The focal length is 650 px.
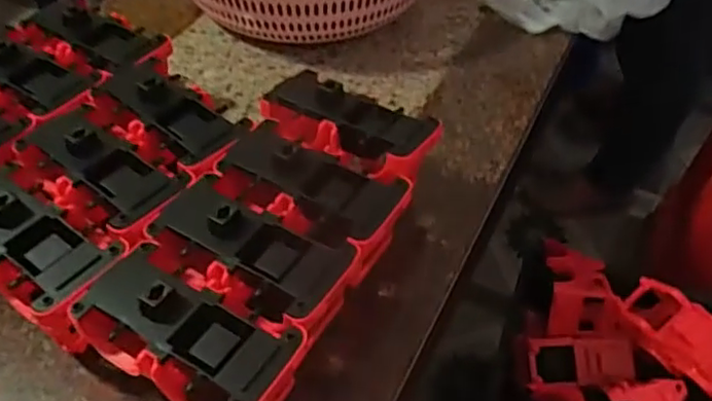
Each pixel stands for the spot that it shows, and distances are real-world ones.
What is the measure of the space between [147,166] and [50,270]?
0.120 meters

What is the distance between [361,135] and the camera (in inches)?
22.23

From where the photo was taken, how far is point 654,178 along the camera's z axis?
1.516 metres

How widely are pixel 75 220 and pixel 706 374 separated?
66.7cm

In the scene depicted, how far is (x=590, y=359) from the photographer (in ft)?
2.764

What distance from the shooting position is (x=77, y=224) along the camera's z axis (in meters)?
0.520

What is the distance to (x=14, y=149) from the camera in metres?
0.563

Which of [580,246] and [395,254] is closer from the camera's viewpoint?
[395,254]

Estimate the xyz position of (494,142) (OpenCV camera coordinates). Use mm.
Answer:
(148, -62, 702)

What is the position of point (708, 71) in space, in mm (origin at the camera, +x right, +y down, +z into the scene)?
(715, -262, 1329)

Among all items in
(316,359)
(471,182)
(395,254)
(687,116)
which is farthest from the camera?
(687,116)

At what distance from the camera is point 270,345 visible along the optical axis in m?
0.431

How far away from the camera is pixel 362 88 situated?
76.6cm

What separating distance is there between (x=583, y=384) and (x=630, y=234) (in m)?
0.720

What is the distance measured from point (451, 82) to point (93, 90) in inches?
15.53

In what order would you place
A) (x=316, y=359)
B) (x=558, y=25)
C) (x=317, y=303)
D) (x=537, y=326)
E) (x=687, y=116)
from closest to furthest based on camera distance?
1. (x=317, y=303)
2. (x=316, y=359)
3. (x=558, y=25)
4. (x=537, y=326)
5. (x=687, y=116)

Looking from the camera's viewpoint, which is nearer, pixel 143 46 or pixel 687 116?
pixel 143 46

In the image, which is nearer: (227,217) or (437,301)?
(227,217)

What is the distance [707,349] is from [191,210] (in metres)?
0.578

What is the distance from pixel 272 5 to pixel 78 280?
458 millimetres

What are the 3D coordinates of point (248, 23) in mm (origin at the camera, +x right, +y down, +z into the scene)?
(-134, -221, 814)

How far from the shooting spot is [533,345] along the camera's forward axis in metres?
0.845

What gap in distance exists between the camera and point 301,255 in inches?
19.35
